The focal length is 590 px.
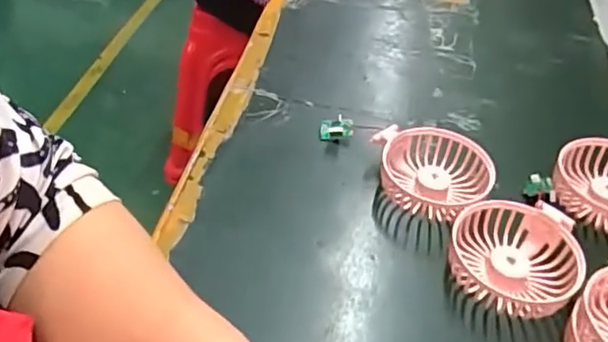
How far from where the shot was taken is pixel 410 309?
0.431m

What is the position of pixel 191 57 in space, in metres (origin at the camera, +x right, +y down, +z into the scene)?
(-0.235, -0.238, 1.197)

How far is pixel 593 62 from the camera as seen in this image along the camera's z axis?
0.653 metres

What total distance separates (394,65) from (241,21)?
1.648 feet

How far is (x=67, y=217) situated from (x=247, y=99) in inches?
11.11

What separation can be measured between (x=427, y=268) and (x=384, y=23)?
343mm

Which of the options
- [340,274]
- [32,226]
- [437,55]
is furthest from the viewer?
[437,55]

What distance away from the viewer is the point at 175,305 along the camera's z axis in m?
0.309

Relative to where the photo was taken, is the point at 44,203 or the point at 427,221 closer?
the point at 44,203

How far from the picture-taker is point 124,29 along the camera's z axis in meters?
1.760

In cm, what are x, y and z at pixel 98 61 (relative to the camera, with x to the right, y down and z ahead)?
(-59.1, -31.5, 162.9)

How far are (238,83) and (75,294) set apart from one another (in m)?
0.337

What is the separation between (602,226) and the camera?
48.6 centimetres

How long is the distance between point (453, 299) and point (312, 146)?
192mm

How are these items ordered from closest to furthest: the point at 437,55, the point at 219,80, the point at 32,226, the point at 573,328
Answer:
1. the point at 32,226
2. the point at 573,328
3. the point at 437,55
4. the point at 219,80

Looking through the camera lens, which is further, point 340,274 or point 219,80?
point 219,80

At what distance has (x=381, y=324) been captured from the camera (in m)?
0.421

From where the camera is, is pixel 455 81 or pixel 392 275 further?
pixel 455 81

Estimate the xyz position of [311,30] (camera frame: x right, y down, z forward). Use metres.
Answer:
(0.008, -0.164, 0.675)

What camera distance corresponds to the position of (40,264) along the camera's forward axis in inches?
12.55

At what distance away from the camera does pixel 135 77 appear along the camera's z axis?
5.485 feet

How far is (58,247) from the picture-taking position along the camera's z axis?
31.9cm
